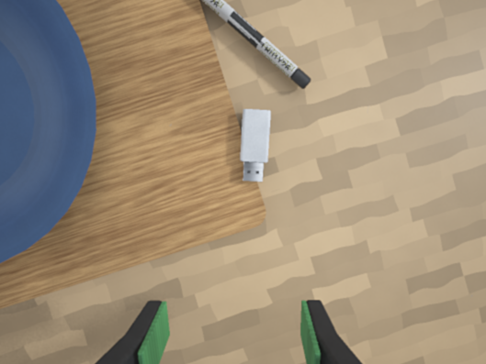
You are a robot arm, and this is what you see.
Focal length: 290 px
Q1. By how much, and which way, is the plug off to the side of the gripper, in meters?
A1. 0.009 m right

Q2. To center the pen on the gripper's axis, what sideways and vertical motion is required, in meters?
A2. 0.001 m right and 0.139 m up

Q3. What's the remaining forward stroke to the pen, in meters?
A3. approx. 0.071 m

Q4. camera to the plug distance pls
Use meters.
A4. approx. 0.172 m

